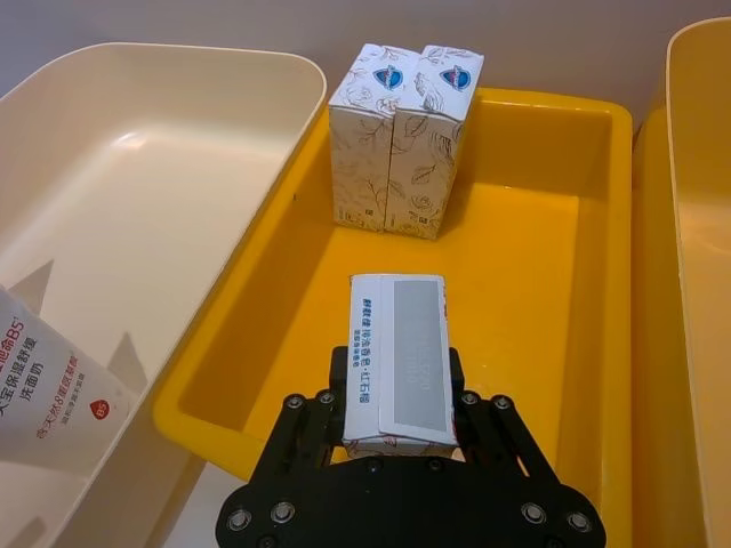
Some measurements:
Q: From this vantage point, how far off is pixel [496, 510], in cm? Roughly is fine. Just the number.
A: 11
Q: Can you tell how far pixel [522, 217] is from the camera, in cm? Roughly is fine. Just the number.
A: 30
Q: Of pixel [93, 29] and pixel [681, 87], which has the smaller depth?
A: pixel [681, 87]
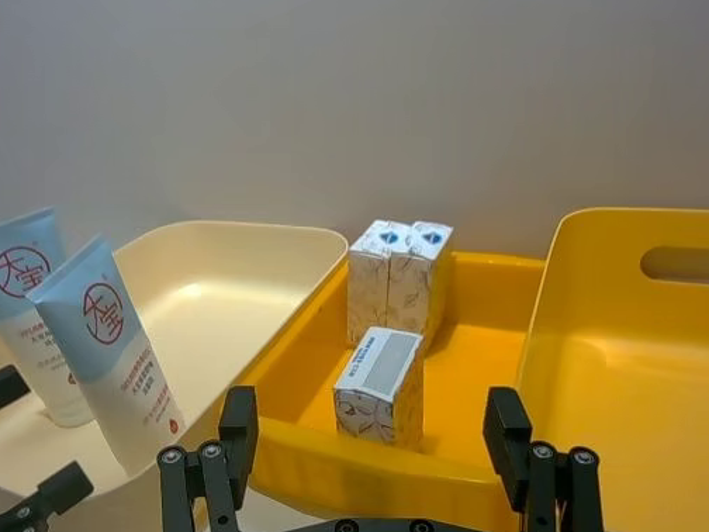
Q: From this vantage point, how far off is pixel [571, 434], in cm? Roughly is fine. Just the number.
A: 39
Q: Can you tell how far pixel [142, 479] is from the camera, in cm? Roughly is fine. Just the number.
A: 29
Q: Of pixel [355, 465] and pixel [207, 135], which has the smaller depth?
A: pixel [355, 465]
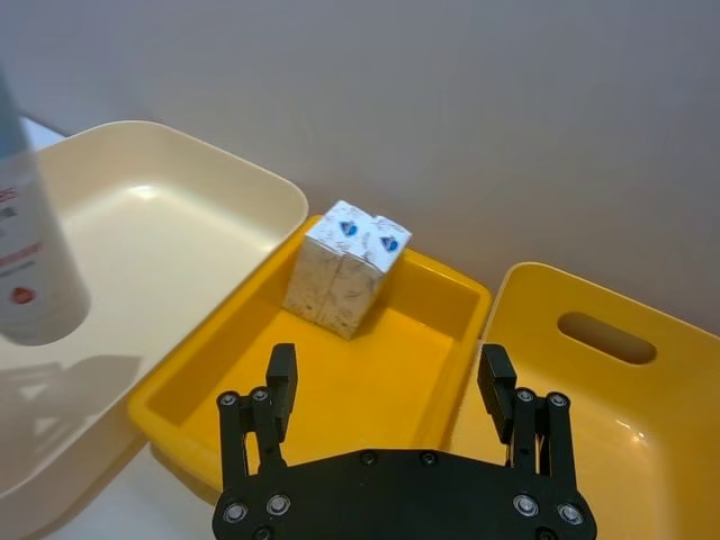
Q: From this vantage point, how far off is pixel [80, 351], in cm? Roughly is fine. Just the number.
A: 36
Q: Can you tell how far pixel [424, 411] is from the camera, in cm? Roughly is fine. Just the number.
A: 37
Q: Of pixel [109, 282] and pixel [668, 225], which has the smaller depth?
A: pixel [668, 225]
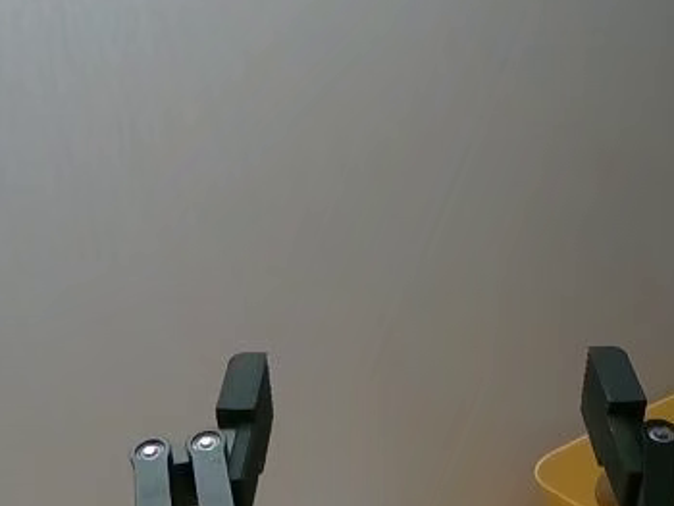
Q: From this vantage point, how far off is pixel [337, 43], in cm? Roughly is fine. Just the number.
A: 43
Q: Can you tell how far pixel [106, 449] is from the camera, in cm? Roughly is fine. Just the number.
A: 40
Q: Of pixel [420, 368] and pixel [205, 64], which has the smaller depth?
A: pixel [205, 64]
